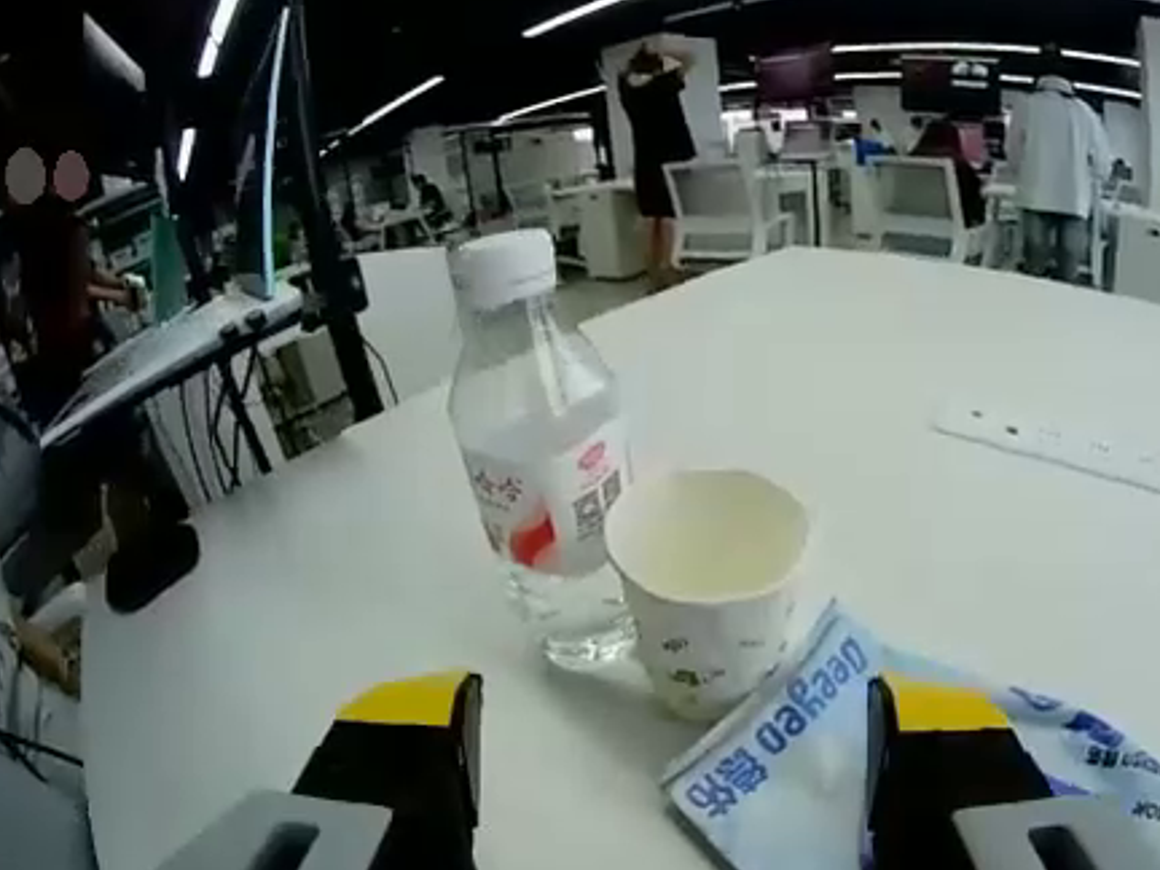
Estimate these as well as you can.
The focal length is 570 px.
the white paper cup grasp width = 5.4 centimeters
